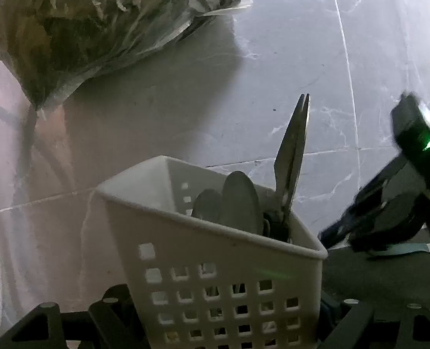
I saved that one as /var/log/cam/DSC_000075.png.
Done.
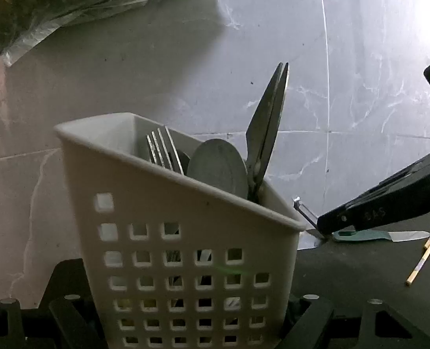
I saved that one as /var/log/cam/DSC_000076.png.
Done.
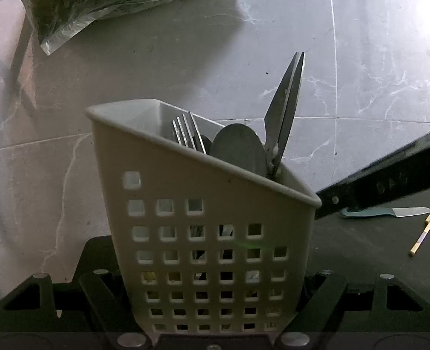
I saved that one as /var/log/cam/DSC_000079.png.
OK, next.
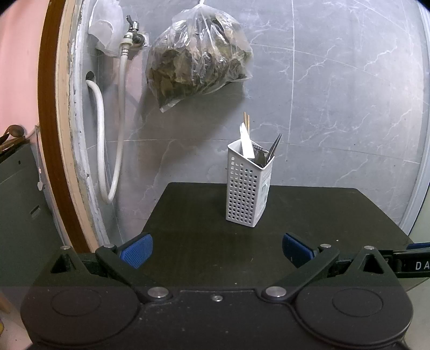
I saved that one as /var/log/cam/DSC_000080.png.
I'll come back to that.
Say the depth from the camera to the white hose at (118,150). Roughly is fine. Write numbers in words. sixty-two centimetres
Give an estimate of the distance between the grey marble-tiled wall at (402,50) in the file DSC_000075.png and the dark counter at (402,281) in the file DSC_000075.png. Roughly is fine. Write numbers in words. thirty-four centimetres
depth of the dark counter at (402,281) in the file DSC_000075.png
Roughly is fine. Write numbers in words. twenty-seven centimetres
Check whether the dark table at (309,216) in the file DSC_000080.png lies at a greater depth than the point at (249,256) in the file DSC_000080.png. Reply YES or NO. YES
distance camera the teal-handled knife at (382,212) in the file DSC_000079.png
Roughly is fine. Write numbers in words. thirty-eight centimetres
